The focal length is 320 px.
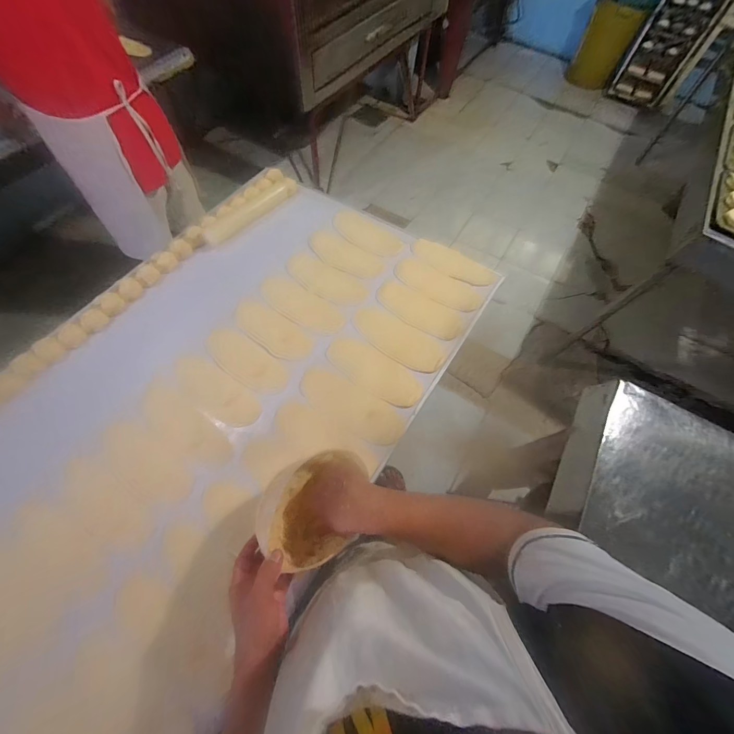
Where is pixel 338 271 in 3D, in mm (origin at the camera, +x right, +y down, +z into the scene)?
(-72, -241, 818)

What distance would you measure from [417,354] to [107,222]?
1.241 metres

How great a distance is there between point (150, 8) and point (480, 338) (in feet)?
8.048

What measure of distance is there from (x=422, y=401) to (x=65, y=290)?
2163mm

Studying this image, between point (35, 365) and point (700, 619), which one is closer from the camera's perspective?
point (700, 619)

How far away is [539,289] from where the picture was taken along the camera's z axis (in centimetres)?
200.9

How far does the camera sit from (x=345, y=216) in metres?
0.907

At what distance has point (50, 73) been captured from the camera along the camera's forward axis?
33.58 inches

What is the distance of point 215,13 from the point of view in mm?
1767

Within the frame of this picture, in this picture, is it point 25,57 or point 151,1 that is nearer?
point 25,57

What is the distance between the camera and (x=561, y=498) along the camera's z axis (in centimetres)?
69.3

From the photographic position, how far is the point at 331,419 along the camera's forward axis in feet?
2.222

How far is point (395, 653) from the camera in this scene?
24.7cm

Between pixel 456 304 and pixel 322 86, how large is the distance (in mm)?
1541

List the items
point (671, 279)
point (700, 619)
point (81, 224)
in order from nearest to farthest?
point (700, 619)
point (671, 279)
point (81, 224)

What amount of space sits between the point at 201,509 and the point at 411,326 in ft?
1.838

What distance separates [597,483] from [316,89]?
1979mm

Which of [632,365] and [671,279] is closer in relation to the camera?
[671,279]

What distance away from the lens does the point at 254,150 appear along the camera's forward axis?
87.76 inches

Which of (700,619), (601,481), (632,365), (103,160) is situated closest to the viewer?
(700,619)

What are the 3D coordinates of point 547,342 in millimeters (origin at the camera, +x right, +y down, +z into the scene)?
(908, -122, 1638)

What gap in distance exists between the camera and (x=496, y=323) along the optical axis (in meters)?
1.746

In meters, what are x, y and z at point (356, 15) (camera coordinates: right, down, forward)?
(-0.052, -1.703, 1.576)
